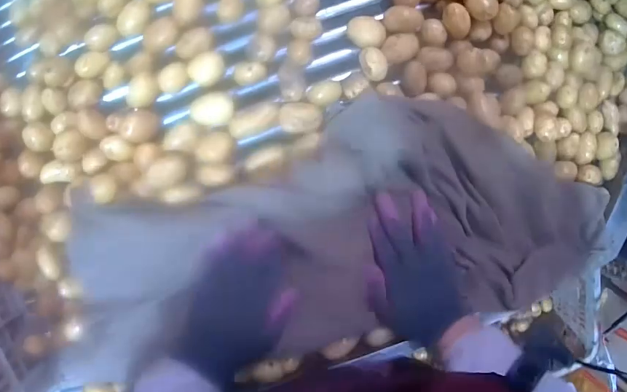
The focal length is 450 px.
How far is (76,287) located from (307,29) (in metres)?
0.413

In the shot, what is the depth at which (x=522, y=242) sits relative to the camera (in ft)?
1.664

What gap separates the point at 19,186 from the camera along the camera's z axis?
47.4 centimetres

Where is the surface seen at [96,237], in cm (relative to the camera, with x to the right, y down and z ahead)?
(-25.0, 5.3, 47.4)

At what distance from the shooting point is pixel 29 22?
1.507 feet

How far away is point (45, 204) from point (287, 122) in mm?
317

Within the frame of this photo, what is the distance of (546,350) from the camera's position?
0.412 m

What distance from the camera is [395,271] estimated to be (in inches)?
19.57

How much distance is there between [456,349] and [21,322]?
22.03 inches

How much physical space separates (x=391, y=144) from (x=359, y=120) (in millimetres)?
45

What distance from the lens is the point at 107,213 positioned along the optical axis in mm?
474

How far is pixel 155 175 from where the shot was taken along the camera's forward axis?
1.556 ft

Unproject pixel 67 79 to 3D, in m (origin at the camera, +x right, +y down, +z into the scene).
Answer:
(-0.300, -0.138, 0.473)

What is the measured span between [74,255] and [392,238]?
372 mm

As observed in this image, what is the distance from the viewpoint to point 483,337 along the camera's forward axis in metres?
0.439

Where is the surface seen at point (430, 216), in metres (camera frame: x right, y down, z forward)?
(0.133, 0.025, 0.497)

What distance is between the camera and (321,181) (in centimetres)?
48.4
